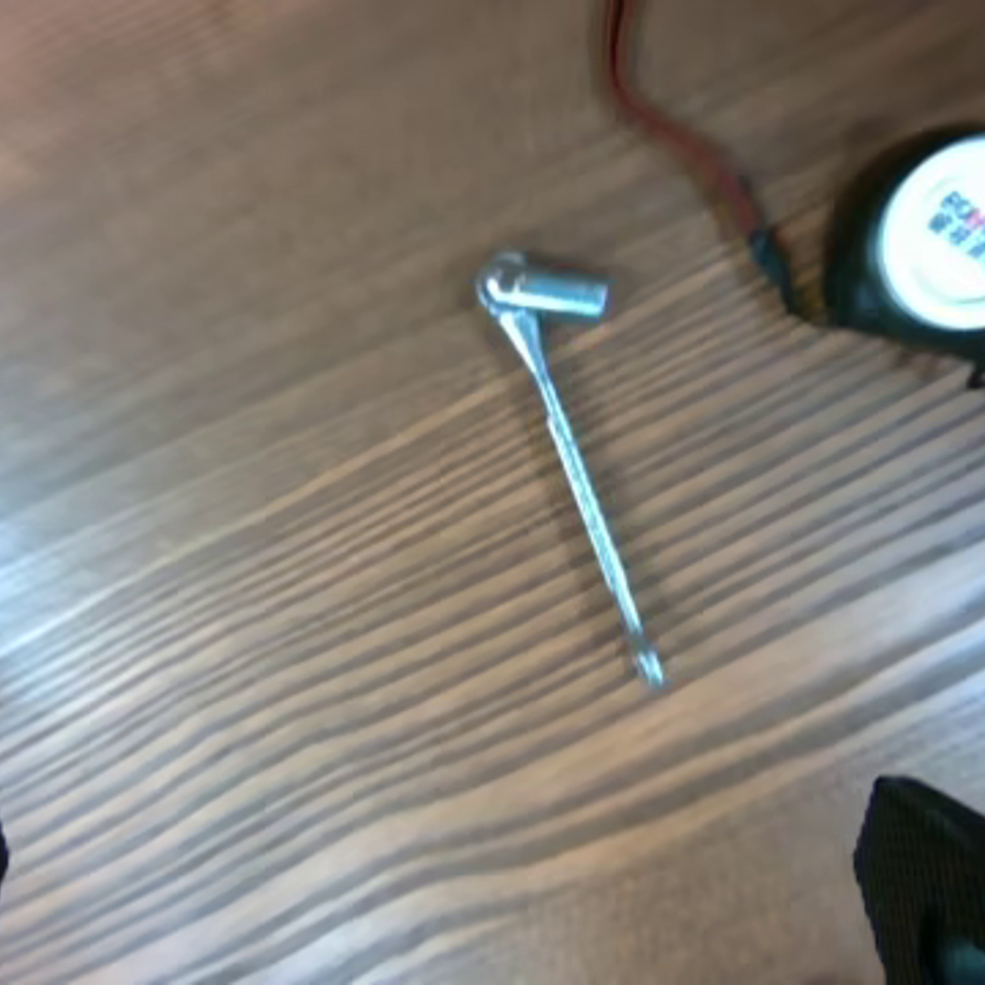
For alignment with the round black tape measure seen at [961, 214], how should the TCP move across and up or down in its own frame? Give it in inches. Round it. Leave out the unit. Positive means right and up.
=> +5, +2
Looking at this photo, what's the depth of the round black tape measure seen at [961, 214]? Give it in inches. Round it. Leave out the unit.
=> 8
